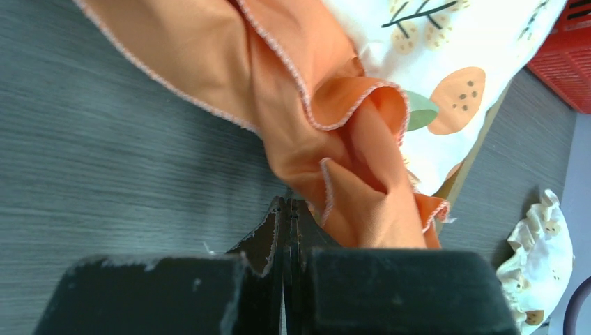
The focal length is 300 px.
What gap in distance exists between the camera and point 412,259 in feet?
0.11

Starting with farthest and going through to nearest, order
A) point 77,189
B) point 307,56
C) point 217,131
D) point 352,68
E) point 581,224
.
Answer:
point 581,224 > point 217,131 > point 77,189 > point 352,68 > point 307,56

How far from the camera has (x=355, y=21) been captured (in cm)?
12.8

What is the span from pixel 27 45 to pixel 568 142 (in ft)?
2.99

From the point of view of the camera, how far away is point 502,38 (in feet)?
0.45

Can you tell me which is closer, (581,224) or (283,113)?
(283,113)

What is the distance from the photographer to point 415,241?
0.11 m

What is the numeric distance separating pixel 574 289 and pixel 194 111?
0.87 meters

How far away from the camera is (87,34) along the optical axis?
164 millimetres

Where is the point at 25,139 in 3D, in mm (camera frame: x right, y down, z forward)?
(-139, -14, 154)

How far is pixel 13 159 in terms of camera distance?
0.498 ft

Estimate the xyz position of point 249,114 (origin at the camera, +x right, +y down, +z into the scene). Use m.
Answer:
(-0.019, -0.023, 0.128)

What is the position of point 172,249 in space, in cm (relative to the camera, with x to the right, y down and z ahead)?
(-8.2, 5.4, 20.0)

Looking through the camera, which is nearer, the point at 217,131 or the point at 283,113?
the point at 283,113

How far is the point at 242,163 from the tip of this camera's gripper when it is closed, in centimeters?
8.6

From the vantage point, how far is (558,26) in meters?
0.40

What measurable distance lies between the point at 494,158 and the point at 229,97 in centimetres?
47.8

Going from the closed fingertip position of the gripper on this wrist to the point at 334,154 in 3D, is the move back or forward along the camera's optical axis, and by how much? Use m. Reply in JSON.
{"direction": "back", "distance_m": 0.019}

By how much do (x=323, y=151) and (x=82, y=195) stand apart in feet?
0.46

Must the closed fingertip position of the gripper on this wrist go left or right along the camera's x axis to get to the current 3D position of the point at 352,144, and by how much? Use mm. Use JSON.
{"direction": "right", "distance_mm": 27}

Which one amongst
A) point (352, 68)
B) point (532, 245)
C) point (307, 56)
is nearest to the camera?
point (307, 56)

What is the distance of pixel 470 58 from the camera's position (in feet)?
0.44

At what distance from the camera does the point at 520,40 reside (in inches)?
5.98

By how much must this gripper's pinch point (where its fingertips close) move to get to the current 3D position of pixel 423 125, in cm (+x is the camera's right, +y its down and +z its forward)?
(7.0, -4.0, 0.6)

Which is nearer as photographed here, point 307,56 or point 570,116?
point 307,56

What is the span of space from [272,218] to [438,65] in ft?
0.33
